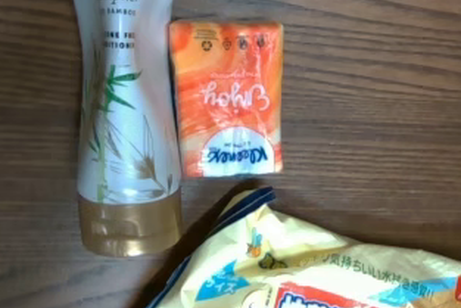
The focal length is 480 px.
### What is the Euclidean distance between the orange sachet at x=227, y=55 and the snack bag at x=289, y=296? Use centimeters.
13.7cm

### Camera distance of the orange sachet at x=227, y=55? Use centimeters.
21.6cm

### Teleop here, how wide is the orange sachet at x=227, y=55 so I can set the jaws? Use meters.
0.048m

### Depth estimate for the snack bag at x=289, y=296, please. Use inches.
10.7in

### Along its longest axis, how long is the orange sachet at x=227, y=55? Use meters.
0.073m

